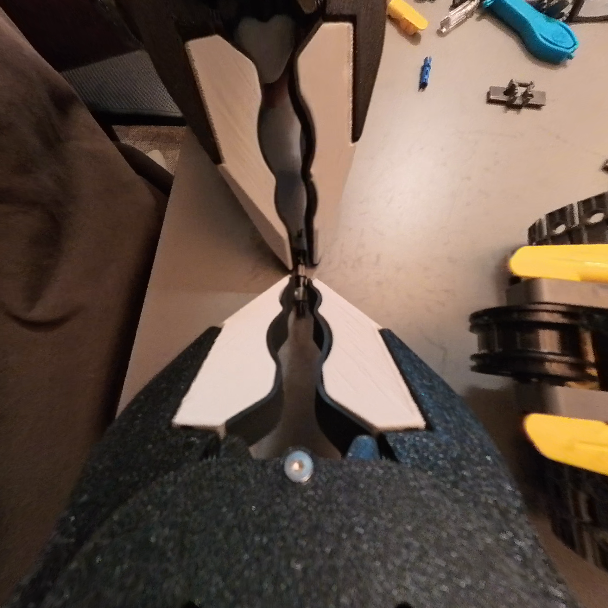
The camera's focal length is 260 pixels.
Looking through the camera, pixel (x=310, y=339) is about 5.9 inches away.
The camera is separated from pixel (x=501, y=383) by 5.5 inches.
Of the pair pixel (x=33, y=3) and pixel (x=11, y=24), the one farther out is pixel (x=33, y=3).
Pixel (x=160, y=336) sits 6.0 inches from the camera.
